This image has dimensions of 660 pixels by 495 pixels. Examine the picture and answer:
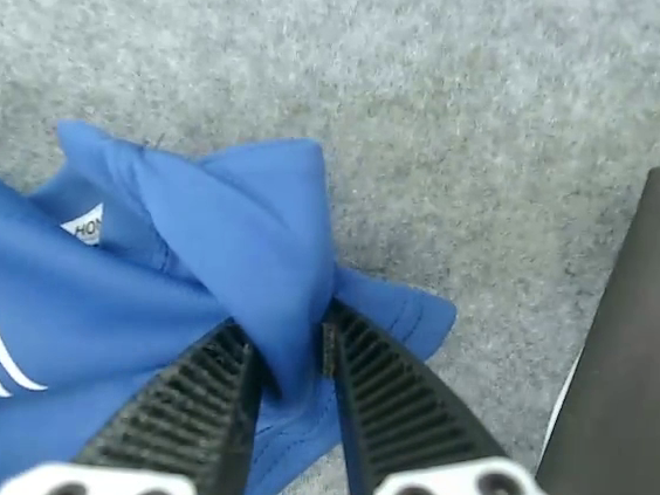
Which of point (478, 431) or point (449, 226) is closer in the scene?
point (478, 431)

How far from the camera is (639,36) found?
0.492ft

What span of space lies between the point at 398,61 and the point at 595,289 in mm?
91

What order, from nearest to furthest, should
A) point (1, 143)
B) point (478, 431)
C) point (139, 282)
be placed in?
point (478, 431), point (139, 282), point (1, 143)

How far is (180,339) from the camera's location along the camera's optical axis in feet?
0.481

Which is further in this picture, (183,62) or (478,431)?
(183,62)

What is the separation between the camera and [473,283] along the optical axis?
0.165 meters

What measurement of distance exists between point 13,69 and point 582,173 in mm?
175

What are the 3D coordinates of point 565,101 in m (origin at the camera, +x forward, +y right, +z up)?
(0.154, 0.068, 0.043)

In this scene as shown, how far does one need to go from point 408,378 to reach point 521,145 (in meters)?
0.089

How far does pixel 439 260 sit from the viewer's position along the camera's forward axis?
16.5 centimetres

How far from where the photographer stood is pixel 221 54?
15.8cm

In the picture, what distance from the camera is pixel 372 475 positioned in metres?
0.083

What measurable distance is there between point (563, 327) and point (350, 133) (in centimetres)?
8.9

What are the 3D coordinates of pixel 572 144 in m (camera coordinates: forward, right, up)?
(0.156, 0.071, 0.030)

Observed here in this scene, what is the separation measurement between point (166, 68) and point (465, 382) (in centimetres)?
13.4

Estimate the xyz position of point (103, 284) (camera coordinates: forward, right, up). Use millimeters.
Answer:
(147, -62, -10)

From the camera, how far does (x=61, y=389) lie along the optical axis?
15.4 centimetres

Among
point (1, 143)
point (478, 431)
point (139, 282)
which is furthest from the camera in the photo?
point (1, 143)

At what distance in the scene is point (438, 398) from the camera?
9.6 cm

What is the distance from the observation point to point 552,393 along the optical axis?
17.0 centimetres

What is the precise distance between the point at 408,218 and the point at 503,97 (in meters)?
0.044

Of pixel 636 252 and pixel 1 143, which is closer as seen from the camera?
pixel 636 252
